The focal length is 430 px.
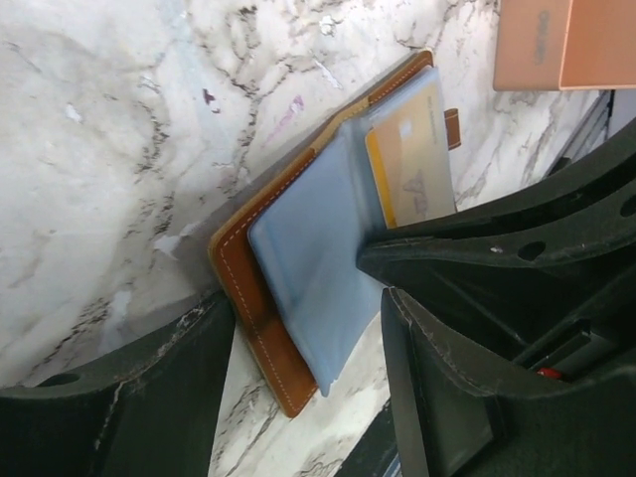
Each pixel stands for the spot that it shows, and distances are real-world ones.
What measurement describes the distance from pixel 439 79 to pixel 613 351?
0.476 feet

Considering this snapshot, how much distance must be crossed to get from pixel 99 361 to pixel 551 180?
0.162m

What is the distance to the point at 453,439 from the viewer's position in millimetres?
70

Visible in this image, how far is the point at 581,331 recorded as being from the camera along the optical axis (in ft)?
0.470

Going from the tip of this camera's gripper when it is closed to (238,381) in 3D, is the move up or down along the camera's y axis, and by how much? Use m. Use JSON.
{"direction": "down", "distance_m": 0.035}

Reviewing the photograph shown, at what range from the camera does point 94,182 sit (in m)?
0.112

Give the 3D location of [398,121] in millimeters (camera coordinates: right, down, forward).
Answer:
(37, -53, 194)

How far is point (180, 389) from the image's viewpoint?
9.3 centimetres

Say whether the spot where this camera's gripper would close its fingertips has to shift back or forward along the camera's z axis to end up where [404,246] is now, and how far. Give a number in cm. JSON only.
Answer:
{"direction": "forward", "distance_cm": 3.4}

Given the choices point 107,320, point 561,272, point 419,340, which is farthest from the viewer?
point 561,272

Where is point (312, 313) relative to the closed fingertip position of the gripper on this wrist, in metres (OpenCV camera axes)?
(0.001, 0.010, 0.024)

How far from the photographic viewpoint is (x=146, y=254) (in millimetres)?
127

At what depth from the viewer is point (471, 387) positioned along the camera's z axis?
0.216 ft

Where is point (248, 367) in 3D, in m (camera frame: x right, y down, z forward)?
(-0.027, 0.051, 0.170)

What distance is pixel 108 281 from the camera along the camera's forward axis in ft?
0.395

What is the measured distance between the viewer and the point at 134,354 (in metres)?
0.088

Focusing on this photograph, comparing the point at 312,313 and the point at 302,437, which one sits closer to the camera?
the point at 312,313

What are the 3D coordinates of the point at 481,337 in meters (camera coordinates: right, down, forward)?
(0.071, 0.043, 0.183)

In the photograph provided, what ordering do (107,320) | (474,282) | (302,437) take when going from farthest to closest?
1. (302,437)
2. (474,282)
3. (107,320)

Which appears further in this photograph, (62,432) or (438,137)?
(438,137)

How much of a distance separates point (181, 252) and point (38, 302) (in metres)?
0.041

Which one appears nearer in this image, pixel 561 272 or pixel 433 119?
pixel 561 272

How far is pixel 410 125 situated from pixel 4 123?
15.8 cm

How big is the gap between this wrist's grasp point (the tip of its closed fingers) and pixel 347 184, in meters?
0.055

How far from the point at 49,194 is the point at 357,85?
126mm

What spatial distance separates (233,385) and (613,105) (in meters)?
0.701

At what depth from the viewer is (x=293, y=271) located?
0.528 ft
